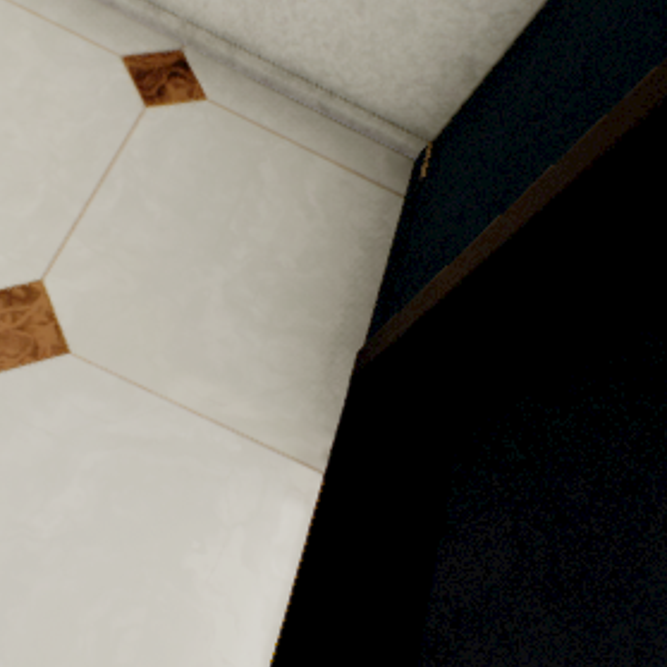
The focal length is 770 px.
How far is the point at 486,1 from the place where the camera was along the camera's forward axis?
1607 mm

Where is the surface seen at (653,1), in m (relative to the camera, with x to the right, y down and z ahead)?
(0.43, -0.46, 1.13)

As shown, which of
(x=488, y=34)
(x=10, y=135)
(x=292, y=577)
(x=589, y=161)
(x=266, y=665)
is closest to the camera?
(x=589, y=161)

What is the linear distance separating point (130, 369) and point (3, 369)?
23 cm

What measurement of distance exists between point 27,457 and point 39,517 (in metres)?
0.10

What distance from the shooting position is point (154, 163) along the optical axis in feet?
5.26

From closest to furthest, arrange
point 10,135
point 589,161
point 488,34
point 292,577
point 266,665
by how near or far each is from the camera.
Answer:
point 589,161, point 266,665, point 292,577, point 10,135, point 488,34

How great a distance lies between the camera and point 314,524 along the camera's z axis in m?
1.38

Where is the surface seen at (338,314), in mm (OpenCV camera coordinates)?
(-2, -41, 1630)

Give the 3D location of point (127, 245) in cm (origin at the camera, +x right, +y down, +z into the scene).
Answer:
(-42, -18, 148)

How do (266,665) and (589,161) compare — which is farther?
(266,665)

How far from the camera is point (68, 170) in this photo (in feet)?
4.92

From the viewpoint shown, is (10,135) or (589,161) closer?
(589,161)

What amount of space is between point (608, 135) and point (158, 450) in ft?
2.76

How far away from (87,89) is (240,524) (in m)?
1.00

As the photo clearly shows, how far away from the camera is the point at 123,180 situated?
155 centimetres

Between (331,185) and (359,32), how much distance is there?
0.34 meters

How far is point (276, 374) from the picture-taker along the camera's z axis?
150 cm

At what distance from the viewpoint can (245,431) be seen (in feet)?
4.63

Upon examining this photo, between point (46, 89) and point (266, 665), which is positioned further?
point (46, 89)

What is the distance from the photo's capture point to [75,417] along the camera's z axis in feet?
4.20

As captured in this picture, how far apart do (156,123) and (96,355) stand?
0.60 metres

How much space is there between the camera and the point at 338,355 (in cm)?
158
